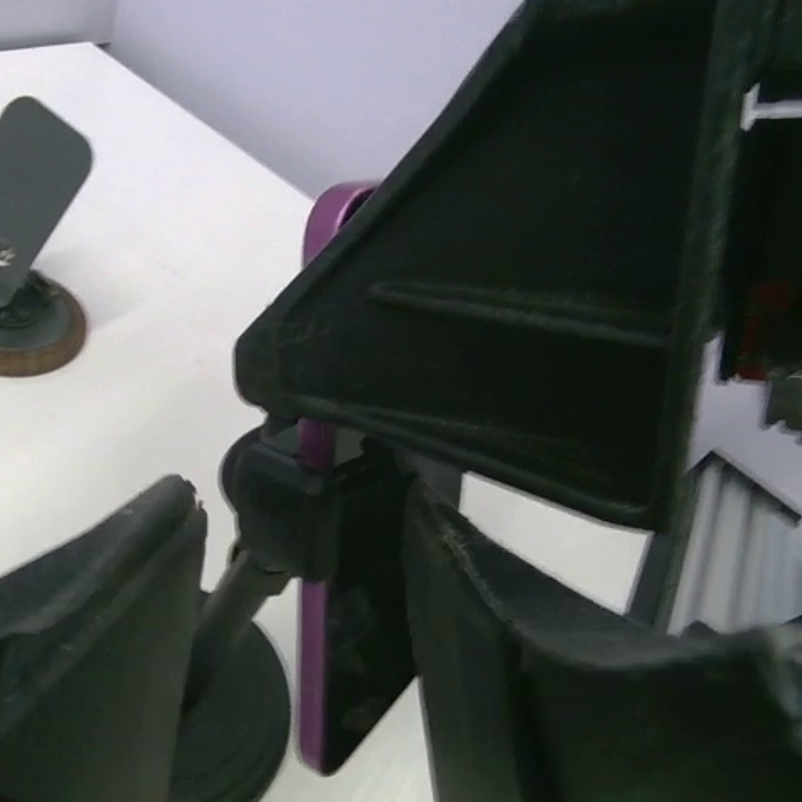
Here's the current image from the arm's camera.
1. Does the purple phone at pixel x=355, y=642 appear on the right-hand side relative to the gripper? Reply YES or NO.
YES
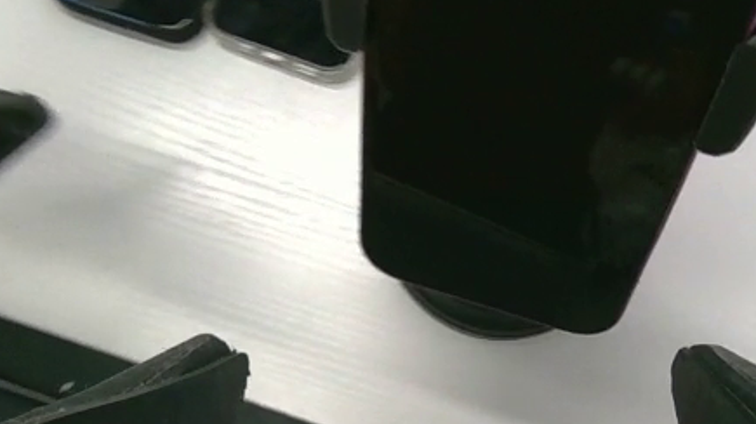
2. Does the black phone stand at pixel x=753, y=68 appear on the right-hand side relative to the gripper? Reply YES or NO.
YES
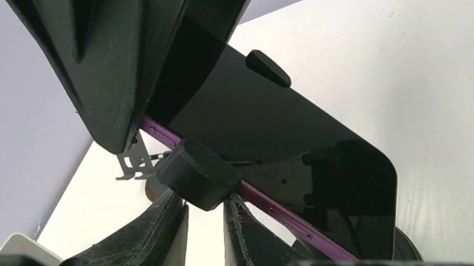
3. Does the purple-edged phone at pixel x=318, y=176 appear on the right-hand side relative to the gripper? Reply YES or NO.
YES
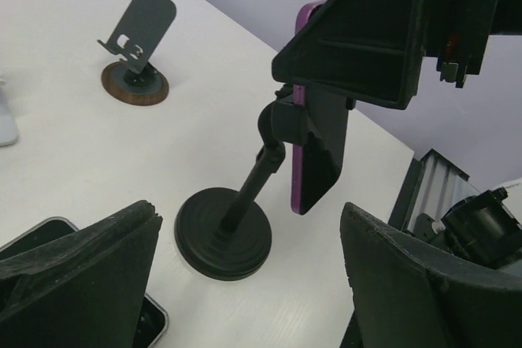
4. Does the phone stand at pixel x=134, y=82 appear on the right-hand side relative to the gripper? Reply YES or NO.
NO
